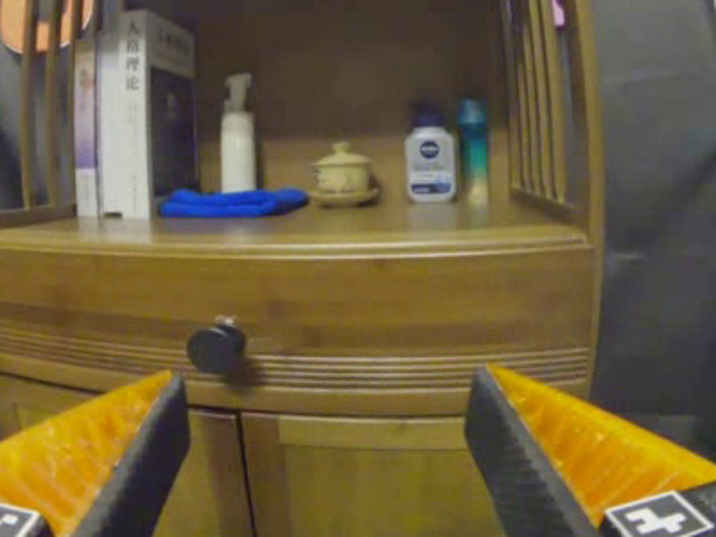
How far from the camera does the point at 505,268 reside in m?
0.402

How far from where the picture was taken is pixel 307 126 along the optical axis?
893mm

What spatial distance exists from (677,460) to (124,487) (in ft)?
0.344

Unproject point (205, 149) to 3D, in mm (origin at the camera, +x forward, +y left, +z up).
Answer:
(871, 241, 209)

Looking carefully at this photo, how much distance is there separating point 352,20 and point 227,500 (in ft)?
2.564

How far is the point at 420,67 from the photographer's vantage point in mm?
851

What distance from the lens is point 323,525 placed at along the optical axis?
0.464m

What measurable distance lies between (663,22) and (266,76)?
0.730 meters

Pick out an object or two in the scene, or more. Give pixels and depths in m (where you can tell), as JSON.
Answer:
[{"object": "dark round knob", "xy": [218, 347], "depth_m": 0.400}, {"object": "white spray bottle", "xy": [239, 133], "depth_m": 0.794}, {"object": "wooden cabinet", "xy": [280, 288], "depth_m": 0.424}, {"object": "small lidded pot", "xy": [341, 175], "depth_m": 0.801}, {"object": "blue cloth", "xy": [232, 203]}]

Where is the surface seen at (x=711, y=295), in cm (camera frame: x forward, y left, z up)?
(96.5, -67.4, -9.8)

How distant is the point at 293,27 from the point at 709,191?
816mm

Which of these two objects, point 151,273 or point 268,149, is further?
point 268,149

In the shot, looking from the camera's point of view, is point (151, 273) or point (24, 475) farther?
point (151, 273)

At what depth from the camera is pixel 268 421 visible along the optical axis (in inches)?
17.45

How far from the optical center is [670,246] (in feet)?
3.170

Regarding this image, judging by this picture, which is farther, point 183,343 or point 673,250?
point 673,250

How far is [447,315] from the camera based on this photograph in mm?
414

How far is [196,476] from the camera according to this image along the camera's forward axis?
1.518 ft
